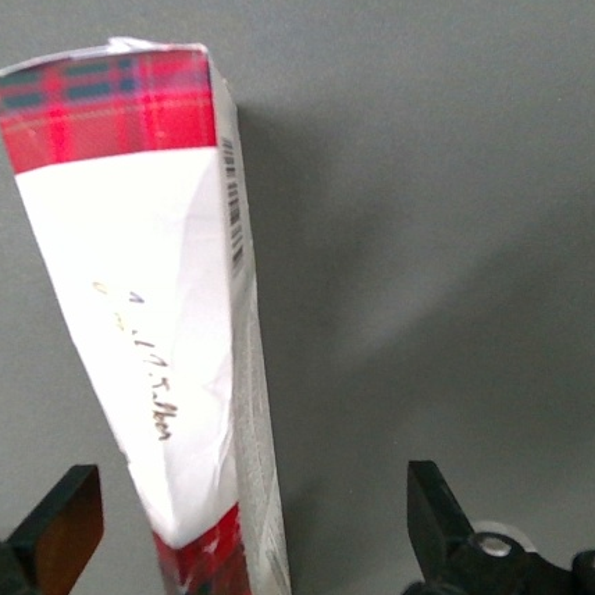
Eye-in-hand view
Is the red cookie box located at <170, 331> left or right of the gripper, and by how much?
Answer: About 0.010 metres to the left, I think.
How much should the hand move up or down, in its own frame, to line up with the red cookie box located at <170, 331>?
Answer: Roughly 0.057 metres up.
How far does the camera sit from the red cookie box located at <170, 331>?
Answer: Maybe 0.096 metres.
